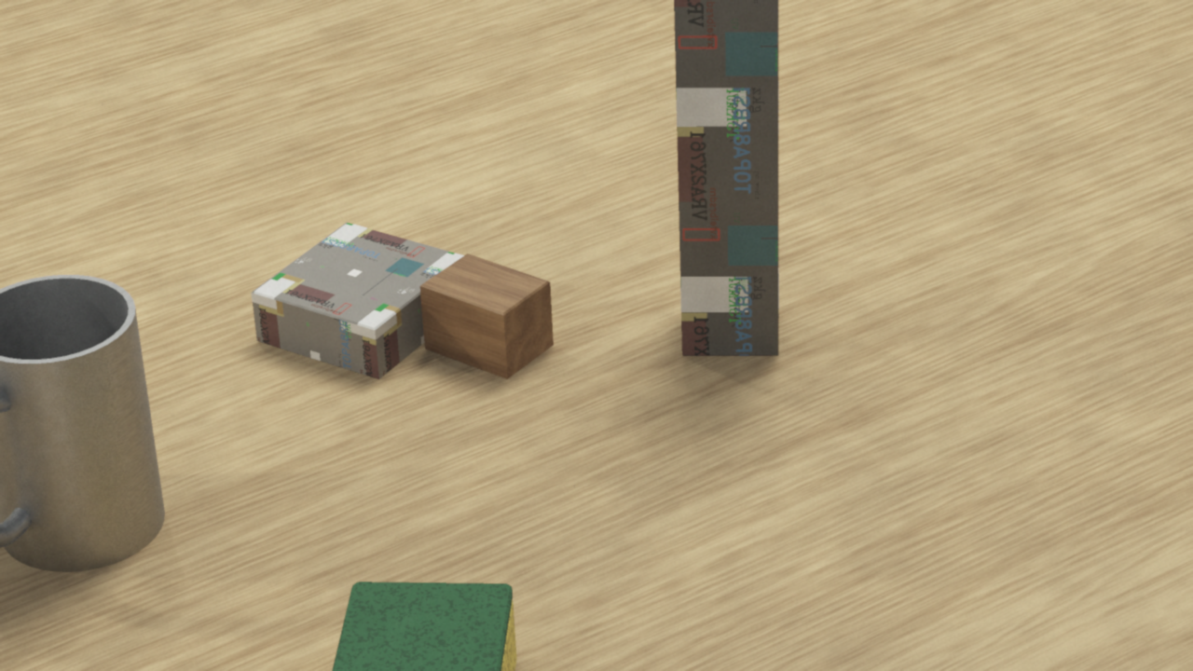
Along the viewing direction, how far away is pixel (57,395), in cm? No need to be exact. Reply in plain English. Along the camera's viewing axis, pixel (57,395) is 118 cm out.
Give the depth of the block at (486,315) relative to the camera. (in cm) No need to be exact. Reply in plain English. From the viewpoint of this photo, the block at (486,315) is 133 cm away.
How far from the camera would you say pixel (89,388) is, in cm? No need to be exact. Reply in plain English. The picture puts pixel (89,388) at a depth of 118 cm.
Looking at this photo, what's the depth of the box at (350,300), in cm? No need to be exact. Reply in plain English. The camera sees the box at (350,300) at a depth of 136 cm.
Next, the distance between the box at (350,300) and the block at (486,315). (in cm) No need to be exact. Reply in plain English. The 3D distance between the box at (350,300) and the block at (486,315) comes to 7 cm.
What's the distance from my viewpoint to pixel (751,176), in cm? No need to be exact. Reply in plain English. Relative to the camera, pixel (751,176) sits at a depth of 130 cm.
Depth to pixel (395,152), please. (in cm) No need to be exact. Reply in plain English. The camera sees pixel (395,152) at a depth of 155 cm.
